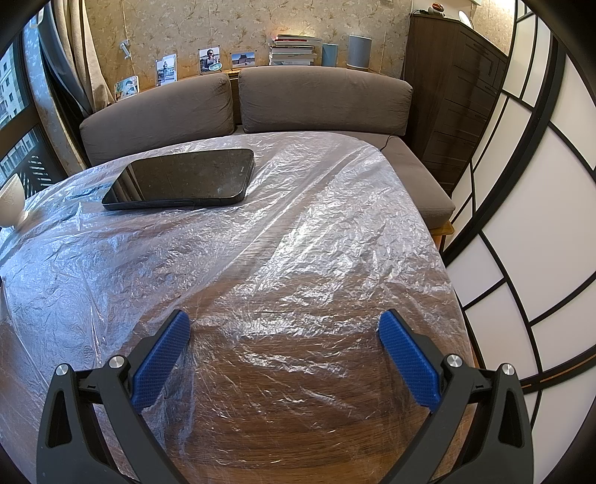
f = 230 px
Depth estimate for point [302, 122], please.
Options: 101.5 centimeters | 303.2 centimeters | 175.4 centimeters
101.5 centimeters
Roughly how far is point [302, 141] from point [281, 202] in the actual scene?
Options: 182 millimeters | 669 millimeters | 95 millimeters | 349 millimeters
95 millimeters
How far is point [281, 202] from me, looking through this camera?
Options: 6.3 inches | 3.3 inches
6.3 inches
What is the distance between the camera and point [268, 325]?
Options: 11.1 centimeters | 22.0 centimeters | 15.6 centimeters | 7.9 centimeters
11.1 centimeters
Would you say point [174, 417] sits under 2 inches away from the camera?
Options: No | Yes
No
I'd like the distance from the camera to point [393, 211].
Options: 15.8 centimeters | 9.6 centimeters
15.8 centimeters
